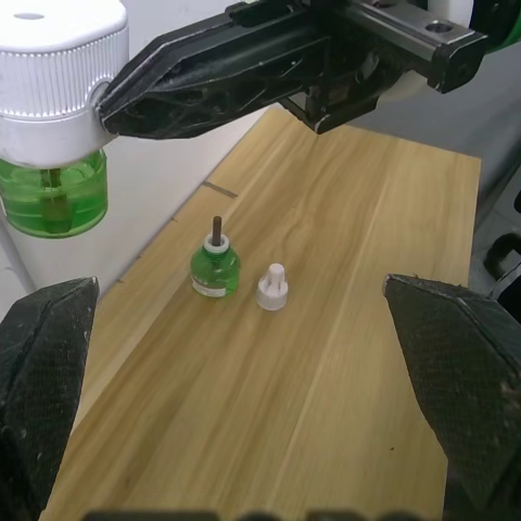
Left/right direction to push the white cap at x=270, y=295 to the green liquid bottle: left.
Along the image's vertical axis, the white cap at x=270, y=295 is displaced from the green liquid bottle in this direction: down.
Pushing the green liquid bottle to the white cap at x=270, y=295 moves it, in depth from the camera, farther
